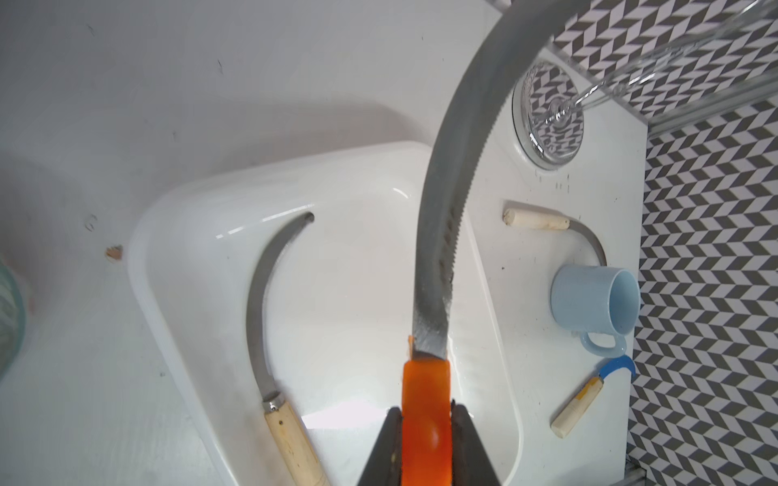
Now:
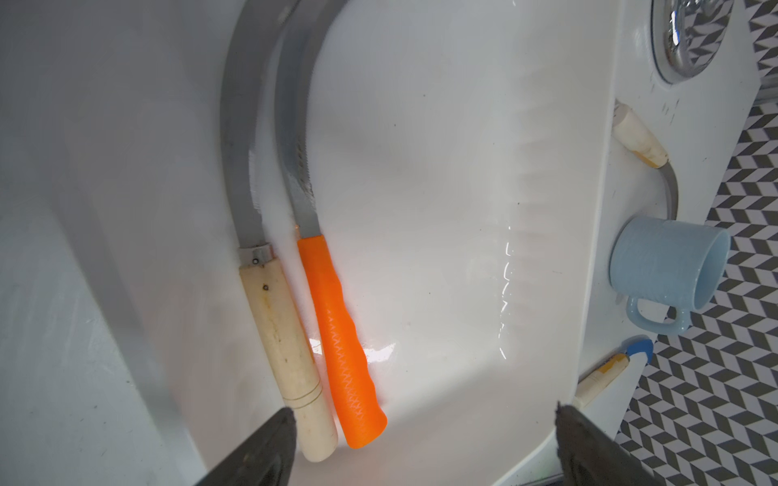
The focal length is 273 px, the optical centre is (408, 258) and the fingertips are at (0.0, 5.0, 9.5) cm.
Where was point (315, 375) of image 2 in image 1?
[319, 470]
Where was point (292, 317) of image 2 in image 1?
[299, 436]
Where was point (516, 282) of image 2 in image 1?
[462, 355]
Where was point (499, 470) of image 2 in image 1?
out of view
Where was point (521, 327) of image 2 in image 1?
[477, 387]
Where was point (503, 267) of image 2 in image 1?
[449, 345]
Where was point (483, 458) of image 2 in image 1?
out of view
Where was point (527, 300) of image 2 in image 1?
[475, 368]
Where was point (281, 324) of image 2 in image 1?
[293, 443]
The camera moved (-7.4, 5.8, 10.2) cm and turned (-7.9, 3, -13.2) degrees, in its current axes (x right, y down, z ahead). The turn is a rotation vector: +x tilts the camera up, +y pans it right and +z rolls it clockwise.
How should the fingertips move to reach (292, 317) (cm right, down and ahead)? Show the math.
Same point in image 1: (299, 436)
Lens distortion: small, but non-square pixels can throw off triangulation
Depth ≈ 16.0 cm
Right of the camera ≈ -6.9 cm
Down from the camera ≈ 3.3 cm
Offset = (right, down, depth) − fingertips = (-6.9, 3.3, 16.0) − (0.0, 5.0, 9.5) = (-6.9, -1.7, 6.5) cm
Is that point where the fingertips would close? no
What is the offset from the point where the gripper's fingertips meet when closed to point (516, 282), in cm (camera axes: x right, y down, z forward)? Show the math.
Same point in image 1: (462, 355)
Lens distortion: small
With the camera's turn undone = (462, 355) rotated by (7.9, -3, 13.2) degrees = (427, 322)
Shift in x = 427 − 516 = -89 px
Pixels from centre = 427 − 408 = 19 px
Depth = (focal length × move right − pixels from centre × move ahead) ÷ shift = (273 × (-7.4) − 19 × 10.2) ÷ (-89) = (-2020.2 − 193.8) ÷ (-89) = -2214 ÷ (-89) = 24.9 cm
Right of the camera ≈ 9.7 cm
Down from the camera ≈ 2.0 cm
Offset = (right, down, depth) − fingertips = (9.7, 2.0, 24.9) − (0.0, 5.0, 9.5) = (9.7, -3.0, 15.4) cm
Is that point where the fingertips would close? no
